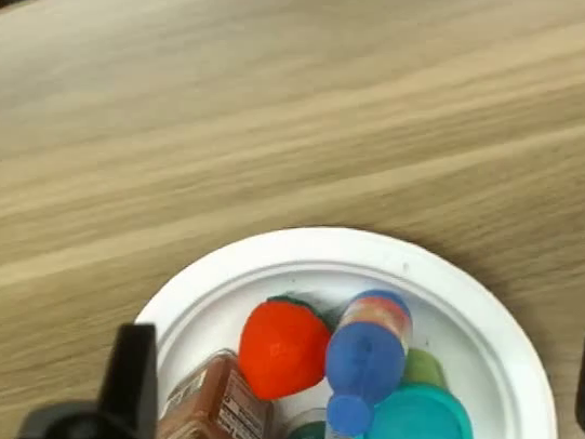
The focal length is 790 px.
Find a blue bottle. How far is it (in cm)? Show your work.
Position in the image: (364, 359)
Endpoints: (325, 356), (403, 369)
Apparent span = √((403 - 325)² + (369 - 356)²) = 79 px
True span ≈ 3.1 cm
Distance = focal length × true span / apparent span = 790 × 3.1 / 79 = 31.0 cm
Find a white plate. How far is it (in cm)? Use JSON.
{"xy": [321, 264], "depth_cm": 37.1}
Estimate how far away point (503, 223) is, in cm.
36.8
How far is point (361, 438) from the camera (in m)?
0.350
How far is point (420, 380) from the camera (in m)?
0.351
